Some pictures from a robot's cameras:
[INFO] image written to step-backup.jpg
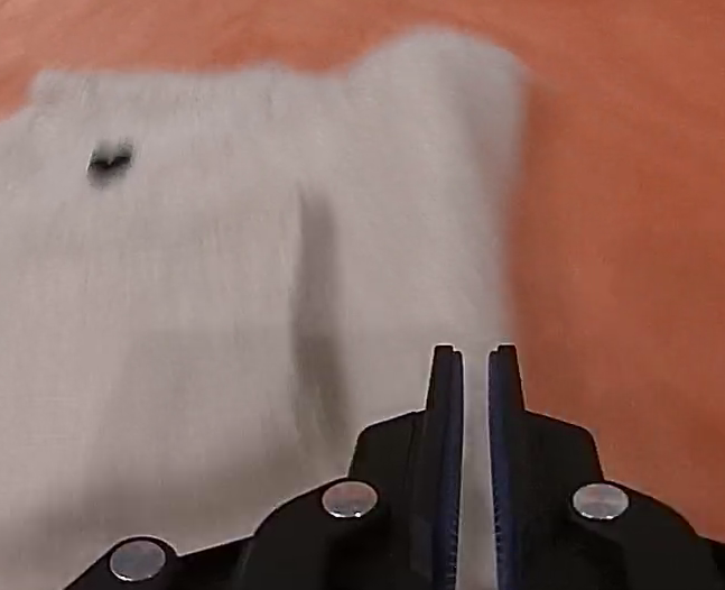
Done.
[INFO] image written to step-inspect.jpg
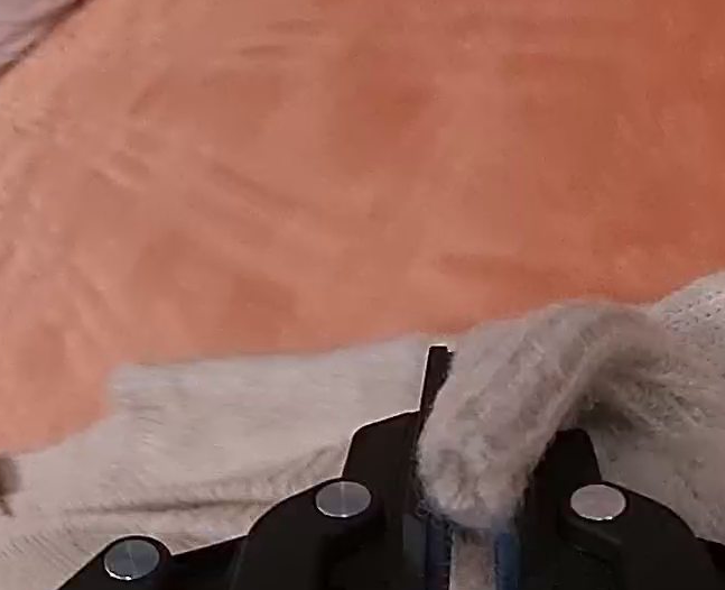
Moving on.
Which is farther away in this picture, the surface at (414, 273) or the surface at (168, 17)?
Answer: surface at (168, 17)
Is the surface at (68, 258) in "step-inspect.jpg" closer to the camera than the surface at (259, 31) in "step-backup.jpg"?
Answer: no
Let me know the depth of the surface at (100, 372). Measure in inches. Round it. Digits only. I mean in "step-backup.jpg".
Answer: 8
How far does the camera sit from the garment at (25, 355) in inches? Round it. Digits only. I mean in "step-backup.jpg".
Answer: 9
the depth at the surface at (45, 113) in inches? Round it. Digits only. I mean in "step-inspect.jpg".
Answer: 25
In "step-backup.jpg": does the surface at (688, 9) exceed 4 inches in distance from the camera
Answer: yes
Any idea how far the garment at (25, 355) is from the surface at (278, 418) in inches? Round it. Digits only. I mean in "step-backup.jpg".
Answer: 4
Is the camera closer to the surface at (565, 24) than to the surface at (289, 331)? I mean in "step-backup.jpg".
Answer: no
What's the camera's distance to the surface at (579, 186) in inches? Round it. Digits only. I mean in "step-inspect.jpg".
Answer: 7
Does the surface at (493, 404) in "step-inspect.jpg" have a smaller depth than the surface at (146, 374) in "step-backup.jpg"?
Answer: yes
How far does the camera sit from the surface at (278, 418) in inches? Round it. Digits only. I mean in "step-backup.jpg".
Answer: 7
